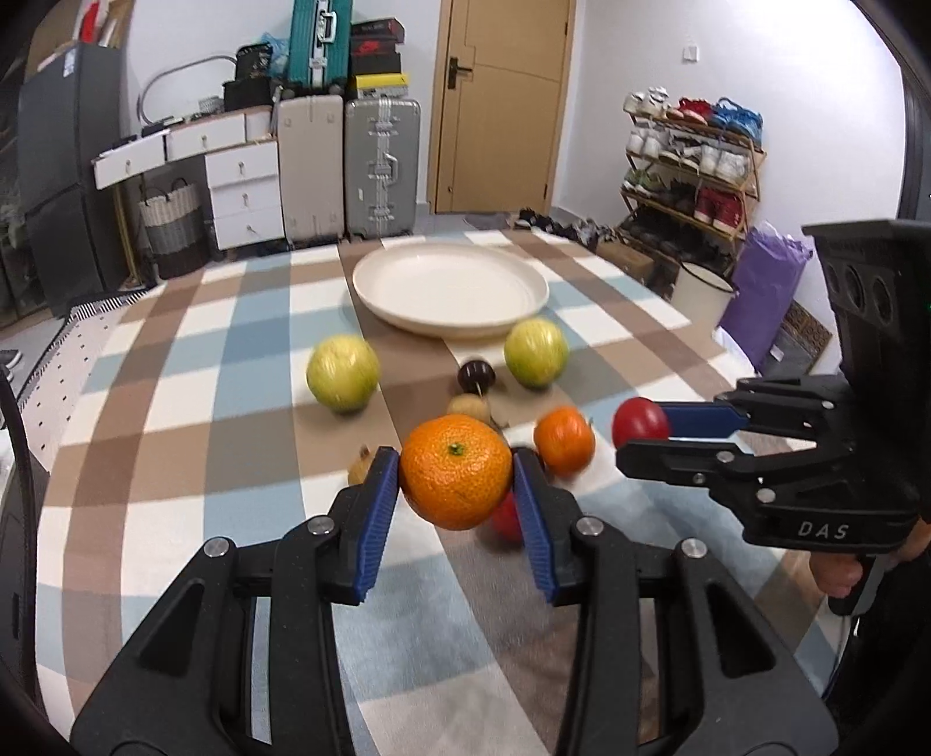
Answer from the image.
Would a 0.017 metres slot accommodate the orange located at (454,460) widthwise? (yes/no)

no

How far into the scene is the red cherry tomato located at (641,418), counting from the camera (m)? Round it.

Its depth is about 0.14 metres.

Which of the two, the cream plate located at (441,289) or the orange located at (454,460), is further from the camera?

The cream plate.

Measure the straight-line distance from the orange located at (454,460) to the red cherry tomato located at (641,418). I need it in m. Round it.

Around 0.09 metres, point to point.

